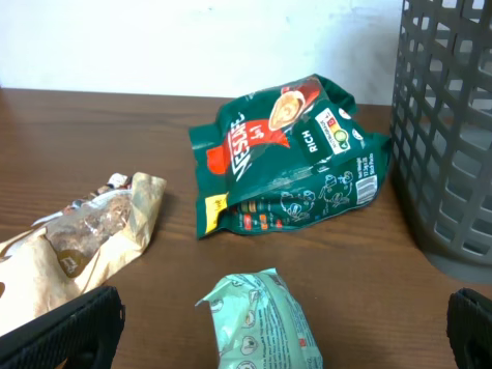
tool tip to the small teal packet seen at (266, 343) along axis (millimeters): 69
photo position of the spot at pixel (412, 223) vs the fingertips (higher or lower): higher
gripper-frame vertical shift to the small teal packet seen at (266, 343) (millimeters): down 101
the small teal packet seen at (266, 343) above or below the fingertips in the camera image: below
